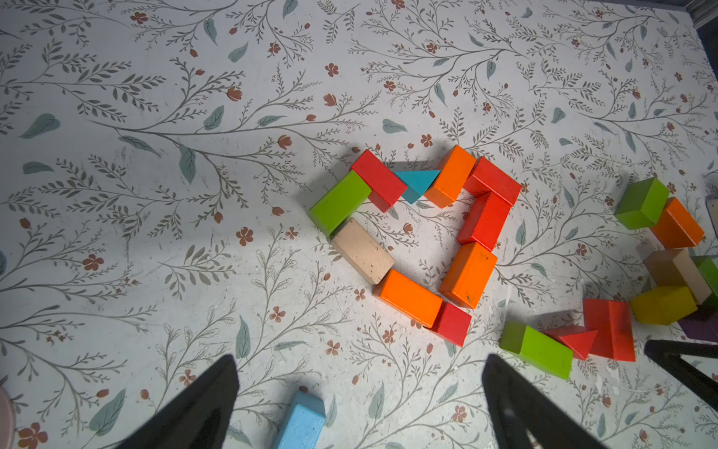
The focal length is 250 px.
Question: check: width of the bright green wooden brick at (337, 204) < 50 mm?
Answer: Yes

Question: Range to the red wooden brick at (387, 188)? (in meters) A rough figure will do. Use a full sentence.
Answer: In camera coordinates, the red wooden brick at (387, 188) has a depth of 0.26 m.

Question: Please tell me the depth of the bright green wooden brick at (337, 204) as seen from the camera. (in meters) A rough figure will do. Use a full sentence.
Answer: Relative to the camera, the bright green wooden brick at (337, 204) sits at a depth of 0.25 m.

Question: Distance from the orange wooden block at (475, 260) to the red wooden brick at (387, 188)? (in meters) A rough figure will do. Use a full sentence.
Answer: The vector from the red wooden brick at (387, 188) to the orange wooden block at (475, 260) has a length of 0.12 m.

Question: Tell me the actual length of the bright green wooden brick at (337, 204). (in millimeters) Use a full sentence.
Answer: Measured end to end, the bright green wooden brick at (337, 204) is approximately 63 mm.

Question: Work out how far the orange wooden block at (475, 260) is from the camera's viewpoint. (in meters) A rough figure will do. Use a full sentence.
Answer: The z-distance from the camera to the orange wooden block at (475, 260) is 0.26 m.

